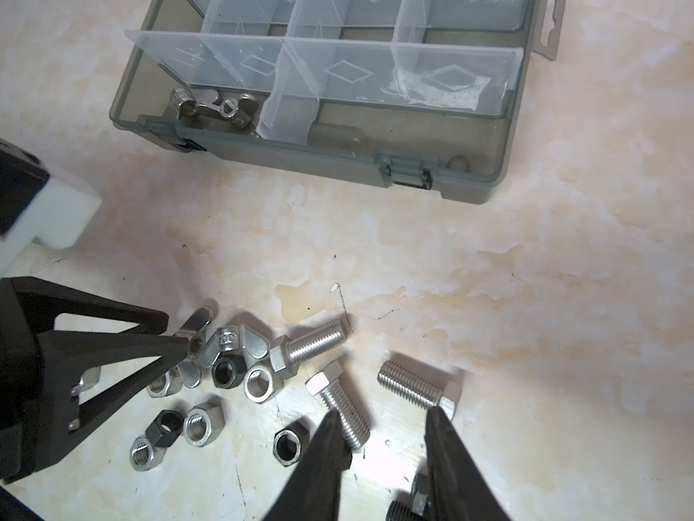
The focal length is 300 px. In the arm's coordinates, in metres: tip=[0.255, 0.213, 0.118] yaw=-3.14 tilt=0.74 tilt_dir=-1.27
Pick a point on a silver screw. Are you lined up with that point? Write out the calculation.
Silver screw: at (396, 378)
Spot straight below the gripper: (419, 378)
Offset right in the image ≈ -0.015 m
Offset up in the image ≈ -0.001 m
Image right, in the arm's axes = (cos(yaw), sin(yaw)) = (cos(-3.14), sin(-3.14)) = (-1.000, -0.002)
Image up, in the arm's axes = (-sin(yaw), cos(yaw)) = (0.002, -1.000)
Move = offset right × image right + offset up × image up = -0.015 × (-1.000, -0.002) + (-0.001) × (0.002, -1.000) = (0.015, 0.001) m
Goal = tip + move = (0.255, 0.213) + (0.015, 0.001) = (0.270, 0.214) m
Length of the move = √(0.015² + 0.001²) = 0.015 m
Lined up (within 0.02 m)? 0.015 < 0.02, so yes
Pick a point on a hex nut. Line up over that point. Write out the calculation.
Hex nut: at (165, 428)
Spot straight below the gripper: (419, 378)
Offset right in the image ≈ -0.183 m
Offset up in the image ≈ -0.038 m
Image right, in the arm's axes = (cos(yaw), sin(yaw)) = (cos(-3.14), sin(-3.14)) = (-1.000, -0.002)
Image up, in the arm's axes = (-sin(yaw), cos(yaw)) = (0.002, -1.000)
Move = offset right × image right + offset up × image up = -0.183 × (-1.000, -0.002) + (-0.038) × (0.002, -1.000) = (0.183, 0.038) m
Goal = tip + move = (0.255, 0.213) + (0.183, 0.038) = (0.438, 0.251) m
Length of the move = √(0.183² + 0.038²) = 0.187 m
Lined up already (within 0.02 m)? 0.187 ≥ 0.02, so no
